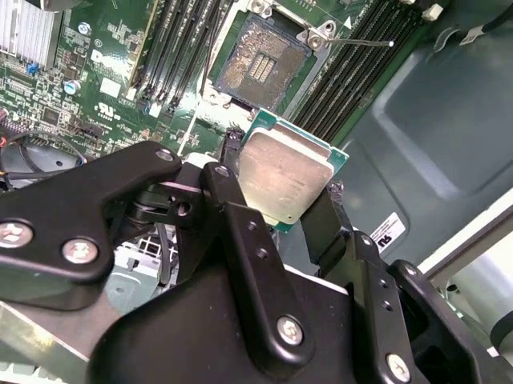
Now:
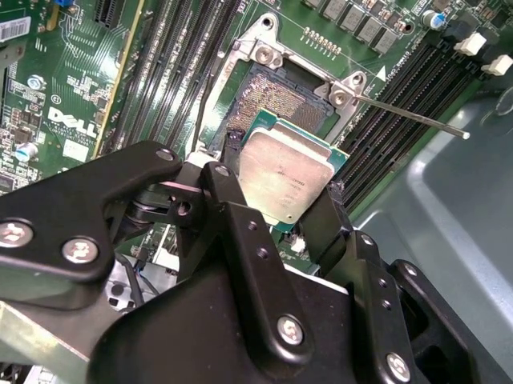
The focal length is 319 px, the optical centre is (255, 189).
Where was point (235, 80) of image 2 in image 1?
[236, 27]
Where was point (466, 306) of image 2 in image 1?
[405, 183]
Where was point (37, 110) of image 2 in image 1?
[83, 51]
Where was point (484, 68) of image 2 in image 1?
[423, 15]
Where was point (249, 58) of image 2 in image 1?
[247, 8]
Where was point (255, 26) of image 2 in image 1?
out of view
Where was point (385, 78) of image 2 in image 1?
[350, 27]
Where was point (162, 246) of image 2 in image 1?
hidden
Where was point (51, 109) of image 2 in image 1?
[94, 51]
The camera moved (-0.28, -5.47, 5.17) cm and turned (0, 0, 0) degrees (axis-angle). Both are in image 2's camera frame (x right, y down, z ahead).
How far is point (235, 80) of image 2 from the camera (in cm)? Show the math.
In image 1: (236, 27)
Lens distortion: small
With the camera's turn undone = (236, 27) rotated by (0, 0, 0) degrees = (236, 27)
Shift in y = 27 - 80 = -53 px
Pixels from centre = 27 - 189 = -162 px
Depth = (focal length * move down - pixels from centre * move ahead) / shift = (319 * (-5.47) - (-162) * 5.17) / (-53) = (-1744.93 - (-837.54)) / (-53) = -907.39 / (-53) = 17.1 cm
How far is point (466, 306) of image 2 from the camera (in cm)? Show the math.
In image 1: (405, 183)
Lens distortion: small
With the camera's turn undone = (405, 183) rotated by (0, 0, 0) degrees = (405, 183)
Shift in y = 183 - 306 = -123 px
Pixels from centre = 183 - 189 = -6 px
Depth = (focal length * move down - pixels from centre * move ahead) / shift = (319 * (-5.47) - (-6) * 5.17) / (-123) = (-1744.93 - (-31.02)) / (-123) = -1713.91 / (-123) = 13.9 cm
